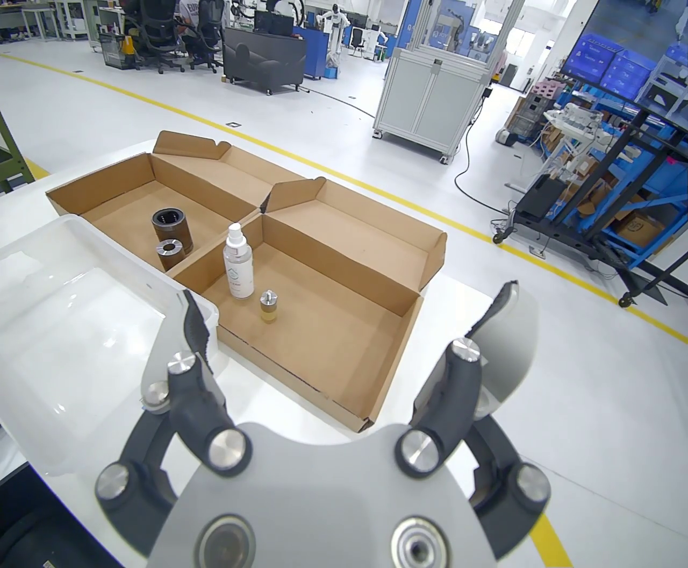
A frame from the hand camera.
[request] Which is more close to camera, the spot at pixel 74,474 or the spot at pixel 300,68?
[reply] spot at pixel 74,474
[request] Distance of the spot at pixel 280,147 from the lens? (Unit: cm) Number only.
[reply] 222
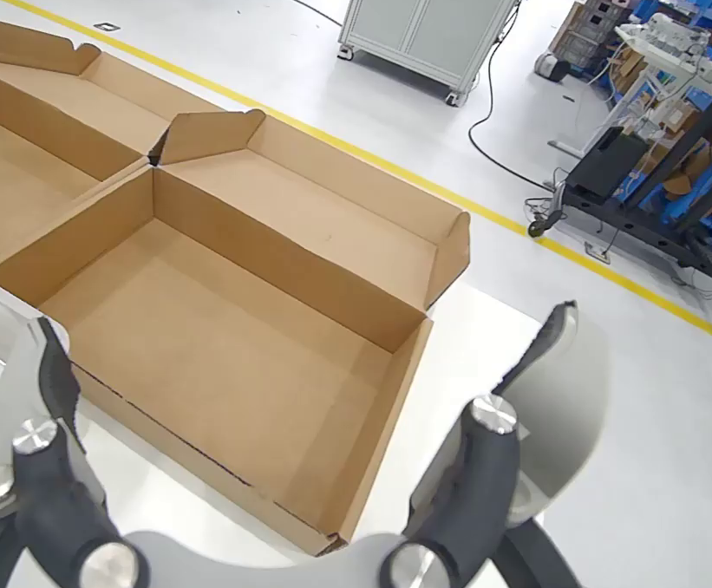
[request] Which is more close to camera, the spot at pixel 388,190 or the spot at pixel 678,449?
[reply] spot at pixel 388,190
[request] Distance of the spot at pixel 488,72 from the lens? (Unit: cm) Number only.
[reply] 337
